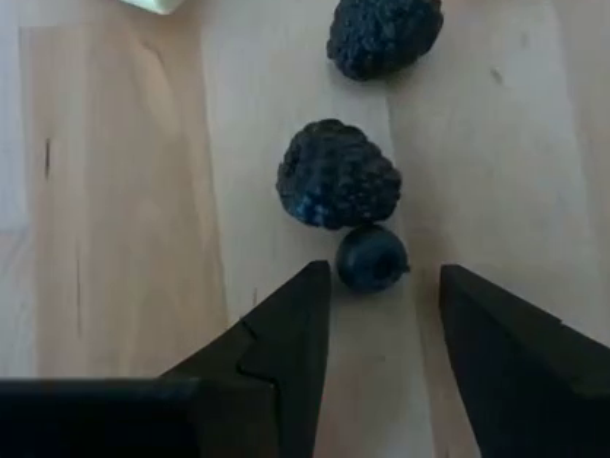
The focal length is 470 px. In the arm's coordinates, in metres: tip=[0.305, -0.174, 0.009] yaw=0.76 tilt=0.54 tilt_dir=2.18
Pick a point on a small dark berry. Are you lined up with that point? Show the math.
Small dark berry: pixel (371, 257)
Where the gripper would land: (386, 282)
Gap right in the image ~ -0.004 m
Gap up in the image ~ 0.006 m
Image right, in the arm's axes = (cos(yaw), sin(yaw)) = (cos(0.76), sin(0.76)) = (0.725, 0.689)
Image up, in the arm's axes = (-sin(yaw), cos(yaw)) = (-0.689, 0.725)
Move = gap right * image right + gap up * image up = -0.004 * (0.725, 0.689) + 0.006 * (-0.689, 0.725) = (-0.007, 0.002) m
Target = tip + move = (0.305, -0.174) + (-0.007, 0.002) = (0.298, -0.172) m
Length of the move = sqrt((-0.007)**2 + 0.002**2) = 0.007 m
Lined up (within 0.02 m)? 0.007 < 0.02, so yes
